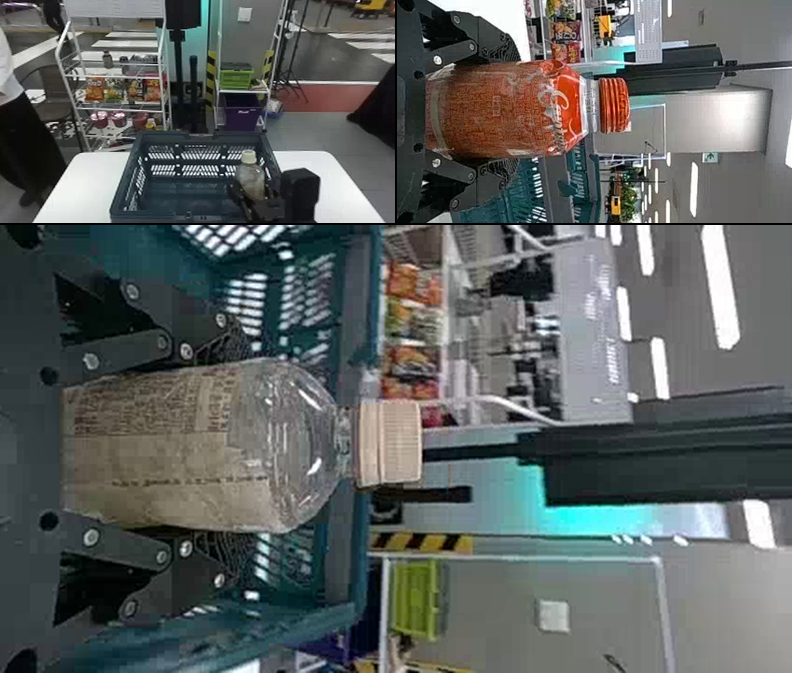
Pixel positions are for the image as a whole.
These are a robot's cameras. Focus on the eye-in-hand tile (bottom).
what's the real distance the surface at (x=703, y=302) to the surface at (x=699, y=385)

0.83m

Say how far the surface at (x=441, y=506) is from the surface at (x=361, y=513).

1.81m

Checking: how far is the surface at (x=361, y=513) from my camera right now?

0.40m

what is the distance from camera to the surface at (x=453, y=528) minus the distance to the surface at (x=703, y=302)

-1.79m

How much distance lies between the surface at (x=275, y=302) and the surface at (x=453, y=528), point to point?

1.79m

